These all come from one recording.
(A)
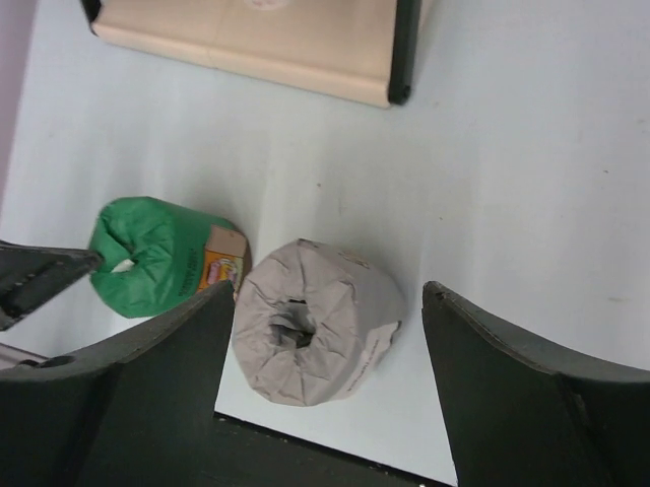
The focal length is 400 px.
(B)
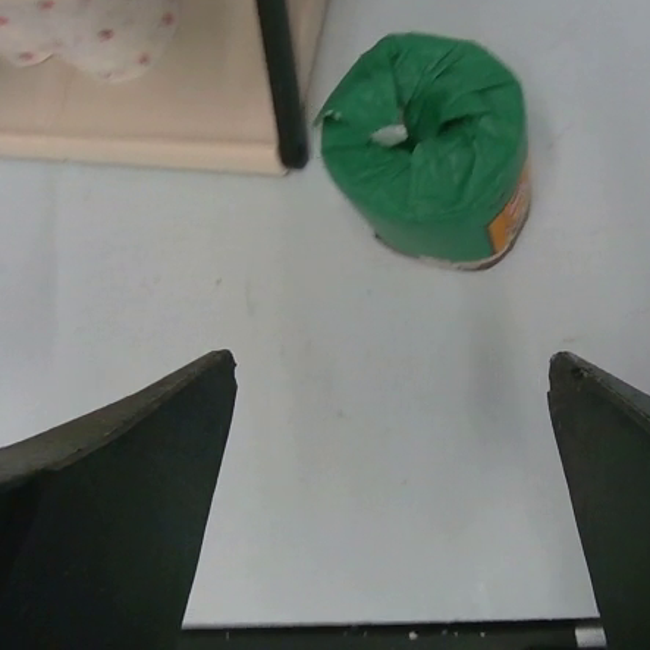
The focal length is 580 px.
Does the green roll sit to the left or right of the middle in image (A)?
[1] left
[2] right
[1] left
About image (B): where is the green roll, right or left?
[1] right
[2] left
[1] right
